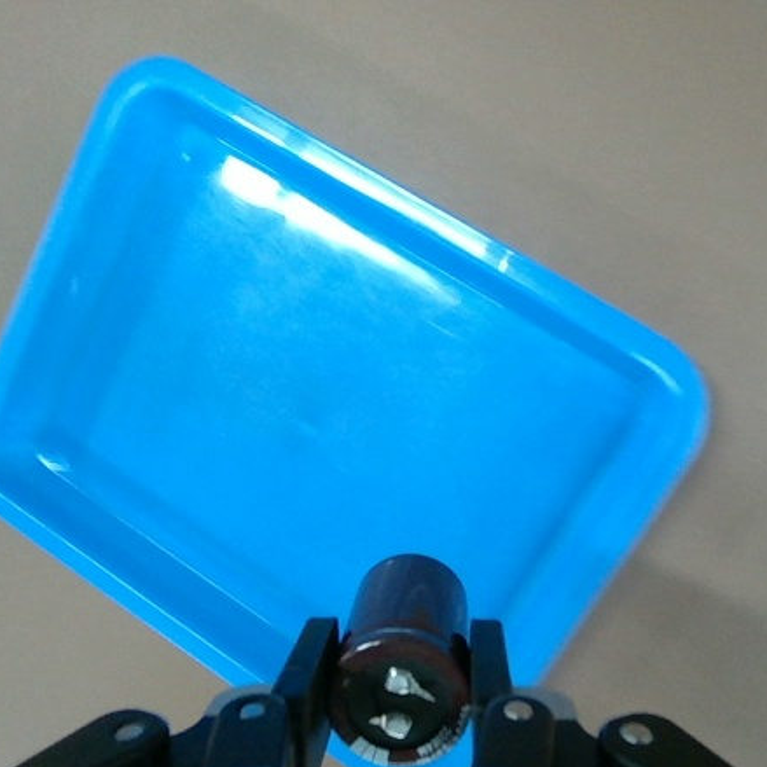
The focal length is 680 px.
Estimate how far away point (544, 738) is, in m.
0.111
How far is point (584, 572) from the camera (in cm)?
31.6
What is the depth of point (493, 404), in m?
0.340
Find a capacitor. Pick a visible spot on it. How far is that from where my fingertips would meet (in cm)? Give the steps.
Where the fingertips would meet: at (401, 682), depth ≈ 16.4 cm
Capacitor: at (399, 654), depth ≈ 13.4 cm
Ahead = object depth - fingertip depth = 13.4 - 16.4 = -3.0 cm
Right of the fingertips ≈ 0.1 cm
Down from the fingertips ≈ -1.7 cm
Total distance = sqrt(ahead^2 + right^2 + down^2) = sqrt((-3.0)^2 + 0.1^2 + (-1.7)^2) = 3.4 cm
